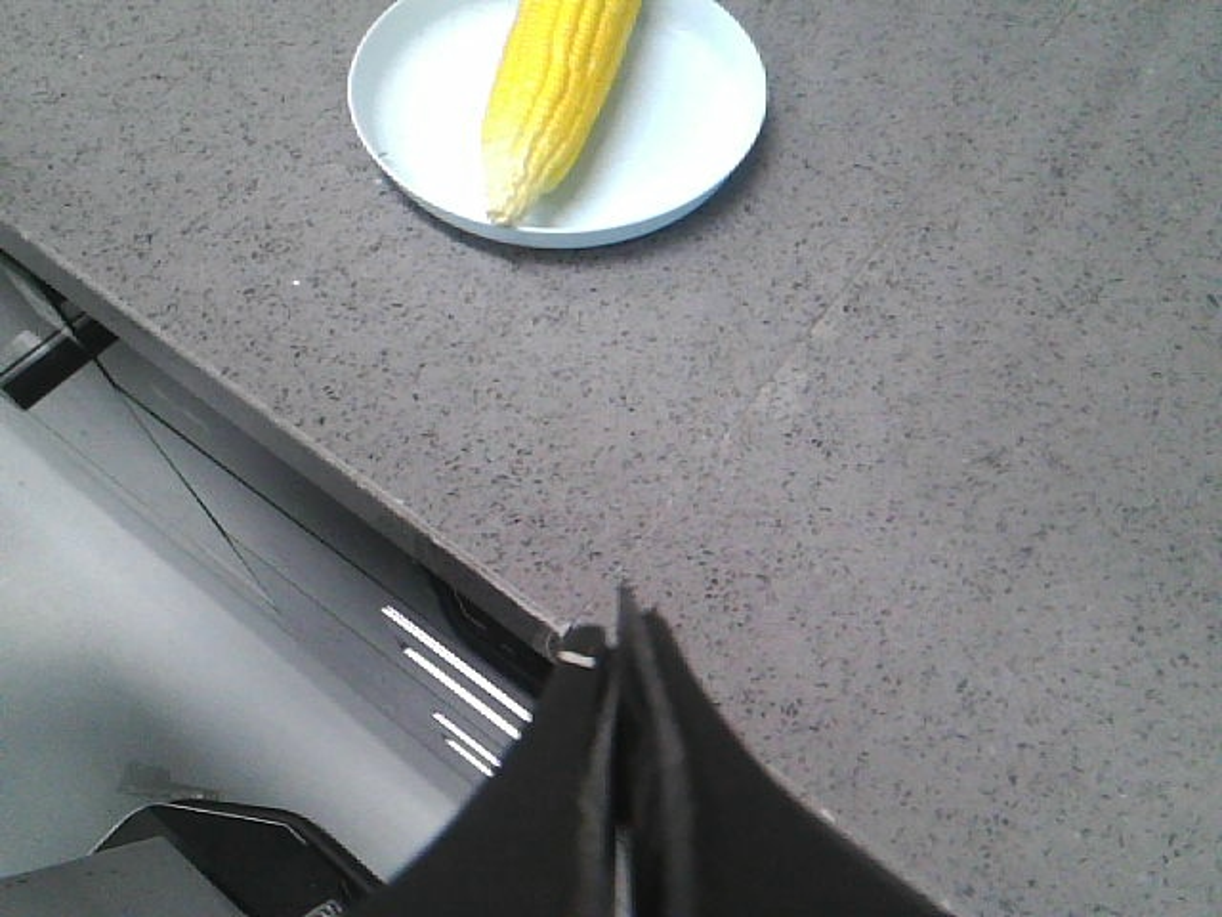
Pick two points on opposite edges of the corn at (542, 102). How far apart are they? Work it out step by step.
True size ≈ 4.3 cm
Edges: (493, 86), (595, 120)
Size in pixels = √((595 − 493)² + (120 − 86)²) = 108 px
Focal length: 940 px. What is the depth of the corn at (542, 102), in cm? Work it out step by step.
Depth = focal length × true size / size in pixels = 940 × 4.3 / 108 = 37.4 cm
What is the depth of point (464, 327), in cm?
37.1
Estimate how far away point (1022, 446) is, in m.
0.352
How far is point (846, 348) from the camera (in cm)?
37.3
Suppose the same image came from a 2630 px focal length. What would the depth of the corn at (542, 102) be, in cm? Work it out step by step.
Depth = focal length × true size / size in pixels = 2630 × 4.3 / 108 = 104.7 cm
